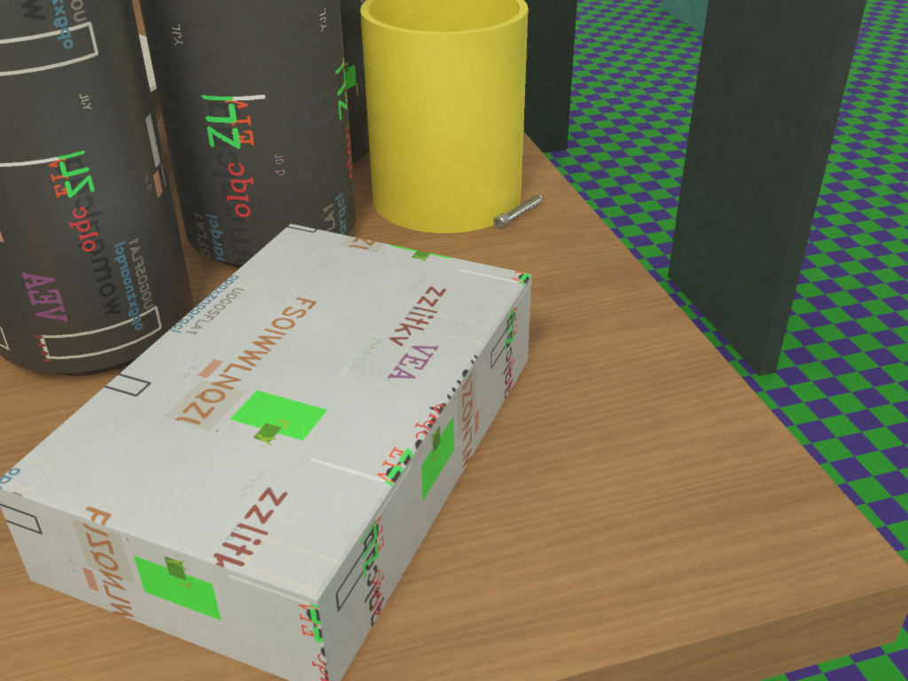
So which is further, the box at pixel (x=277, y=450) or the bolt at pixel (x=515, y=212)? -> The bolt is further away.
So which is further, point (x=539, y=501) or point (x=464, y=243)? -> Point (x=464, y=243) is further away.
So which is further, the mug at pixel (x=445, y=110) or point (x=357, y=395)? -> The mug at pixel (x=445, y=110) is further away.
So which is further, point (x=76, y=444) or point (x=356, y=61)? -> Point (x=356, y=61) is further away.
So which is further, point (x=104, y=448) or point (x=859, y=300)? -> Point (x=859, y=300) is further away.
